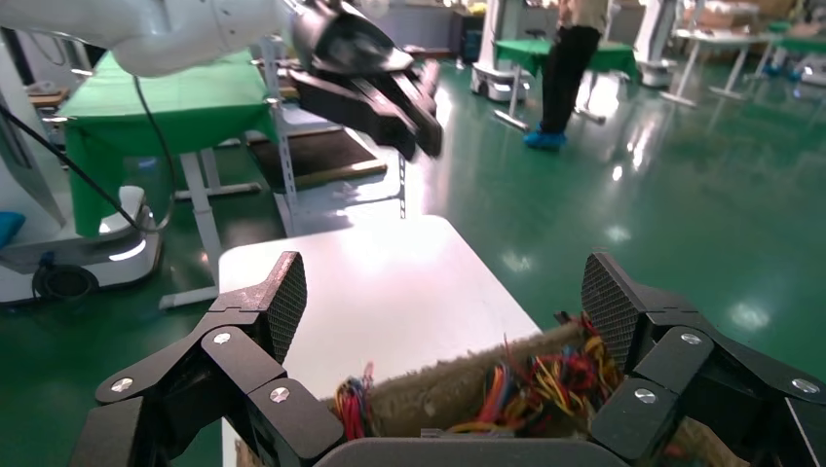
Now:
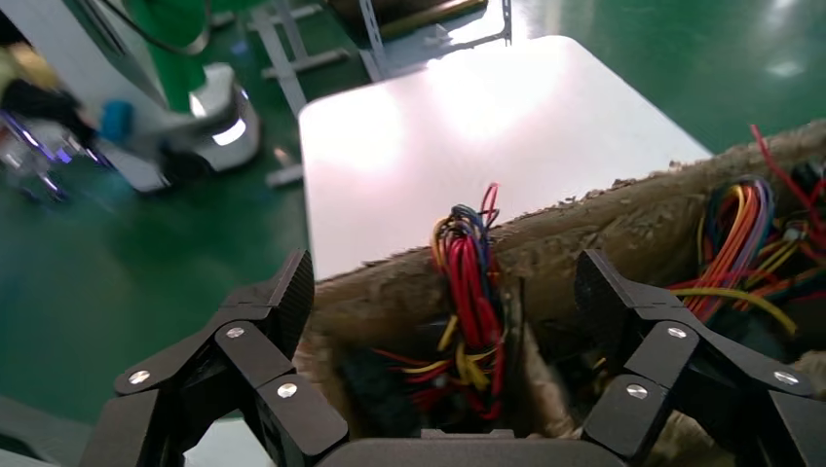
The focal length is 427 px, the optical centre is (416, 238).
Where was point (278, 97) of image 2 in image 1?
[185, 220]
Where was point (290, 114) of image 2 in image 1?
[198, 240]
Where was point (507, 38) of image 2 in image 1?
[402, 200]
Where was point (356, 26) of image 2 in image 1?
[273, 173]
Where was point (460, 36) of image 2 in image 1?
[363, 193]
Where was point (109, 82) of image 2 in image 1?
[4, 191]
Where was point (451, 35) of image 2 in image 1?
[356, 191]
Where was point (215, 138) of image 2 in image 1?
[111, 256]
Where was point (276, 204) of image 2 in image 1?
[163, 327]
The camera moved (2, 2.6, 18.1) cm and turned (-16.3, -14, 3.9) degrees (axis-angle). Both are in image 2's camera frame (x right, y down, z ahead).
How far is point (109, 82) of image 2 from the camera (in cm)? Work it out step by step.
Match in image 1: (4, 191)
Lens distortion: small
Without the rotation = (4, 191) rotated by (16.3, 14, -3.9) degrees = (148, 103)
Parallax in x = 148 - 109 = 39 px
Pixels from centre = 148 - 416 = -268 px
Depth = (focal length * move right - pixels from centre * move ahead) / parallax = (427 * 2 - (-268) * 18.1) / 39 = (854 - (-4850.8)) / 39 = 5704.8 / 39 = 146.3 cm
